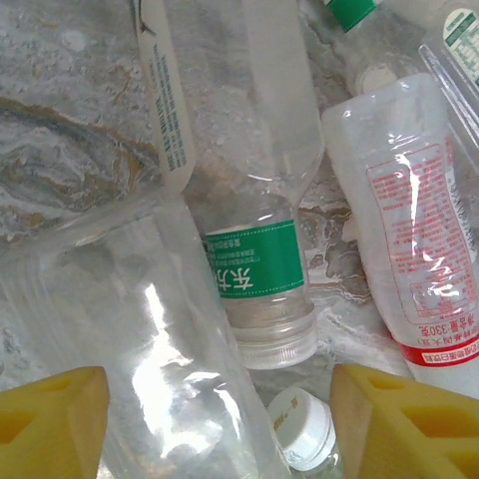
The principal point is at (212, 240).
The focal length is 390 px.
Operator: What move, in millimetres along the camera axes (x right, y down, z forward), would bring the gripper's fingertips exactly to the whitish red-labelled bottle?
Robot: [93, -30, 91]
